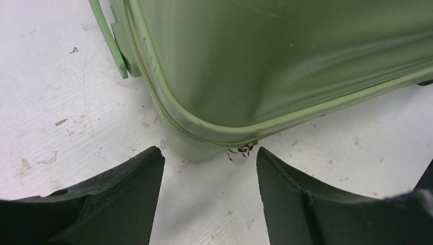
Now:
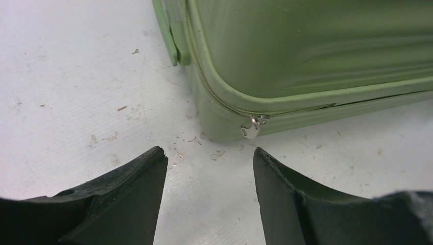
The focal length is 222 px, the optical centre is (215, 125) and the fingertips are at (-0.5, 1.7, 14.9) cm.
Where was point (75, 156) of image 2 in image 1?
[2, 188]
